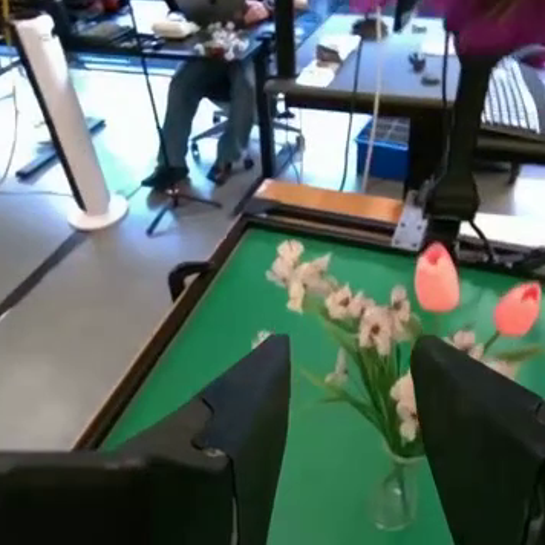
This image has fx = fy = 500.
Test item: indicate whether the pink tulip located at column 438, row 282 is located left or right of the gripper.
Right.
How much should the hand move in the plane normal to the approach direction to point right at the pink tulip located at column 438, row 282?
Right: 8.8 centimetres; down: 7.5 centimetres.
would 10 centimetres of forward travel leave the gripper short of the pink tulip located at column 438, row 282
Yes.
